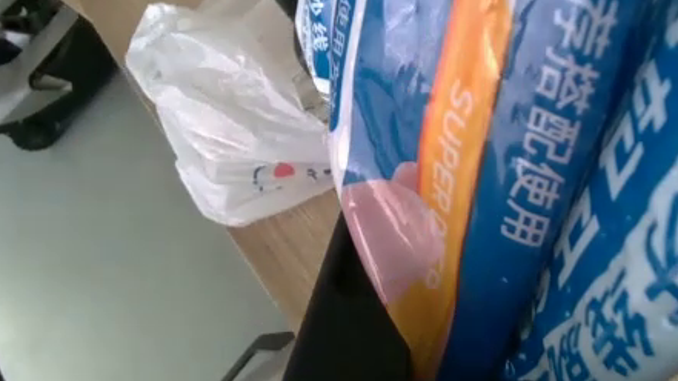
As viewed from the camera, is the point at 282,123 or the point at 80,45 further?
the point at 80,45

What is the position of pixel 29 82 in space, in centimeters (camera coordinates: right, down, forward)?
(-94.1, -33.5, 161.8)

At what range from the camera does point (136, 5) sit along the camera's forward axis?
1.831ft

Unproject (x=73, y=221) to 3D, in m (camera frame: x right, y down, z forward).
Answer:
(-0.780, 0.091, 1.569)

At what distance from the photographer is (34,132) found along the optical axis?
1.718m

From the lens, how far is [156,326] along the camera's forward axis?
1.298m

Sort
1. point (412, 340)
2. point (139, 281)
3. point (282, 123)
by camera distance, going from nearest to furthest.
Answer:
1. point (412, 340)
2. point (282, 123)
3. point (139, 281)

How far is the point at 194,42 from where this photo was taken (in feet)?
1.055

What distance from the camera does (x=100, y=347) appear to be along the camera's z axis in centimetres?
134.1

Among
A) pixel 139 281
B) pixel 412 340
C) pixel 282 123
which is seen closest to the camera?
pixel 412 340

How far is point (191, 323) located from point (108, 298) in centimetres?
28.7

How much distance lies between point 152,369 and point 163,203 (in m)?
0.438

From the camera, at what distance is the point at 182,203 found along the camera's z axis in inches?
56.14

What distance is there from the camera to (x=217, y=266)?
1.290 metres

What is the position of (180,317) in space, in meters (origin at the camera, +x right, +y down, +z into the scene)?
(-0.380, 0.307, 1.278)

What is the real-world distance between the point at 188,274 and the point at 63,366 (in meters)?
0.400

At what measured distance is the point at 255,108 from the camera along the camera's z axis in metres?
0.312

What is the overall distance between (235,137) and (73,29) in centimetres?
158.1

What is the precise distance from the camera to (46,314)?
145.7 centimetres

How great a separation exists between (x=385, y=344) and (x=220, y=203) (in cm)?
28.8

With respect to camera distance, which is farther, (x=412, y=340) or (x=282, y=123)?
(x=282, y=123)

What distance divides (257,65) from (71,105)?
5.430ft
